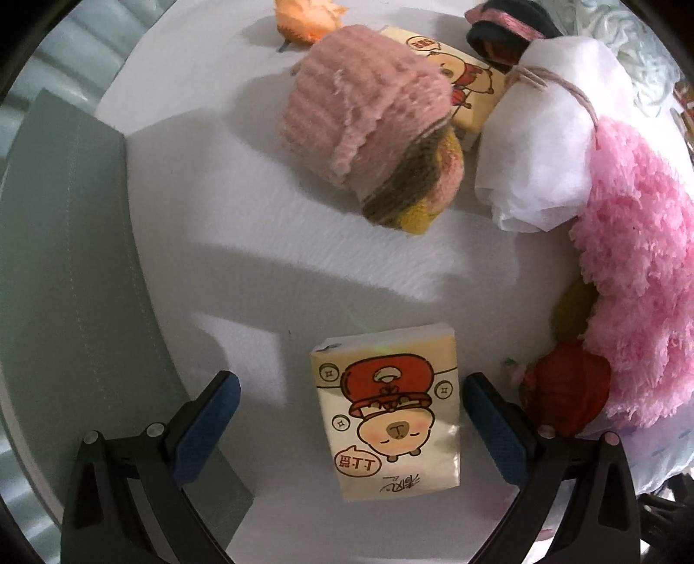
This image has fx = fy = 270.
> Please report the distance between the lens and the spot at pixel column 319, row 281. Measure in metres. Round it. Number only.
0.10
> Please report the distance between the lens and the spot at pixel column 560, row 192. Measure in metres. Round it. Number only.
0.08
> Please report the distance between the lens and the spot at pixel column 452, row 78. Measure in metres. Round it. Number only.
0.08
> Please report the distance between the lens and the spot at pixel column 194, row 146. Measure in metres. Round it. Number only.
0.10
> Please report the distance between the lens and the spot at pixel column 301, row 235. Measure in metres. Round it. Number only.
0.10
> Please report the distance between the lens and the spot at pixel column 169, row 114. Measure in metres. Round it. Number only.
0.10
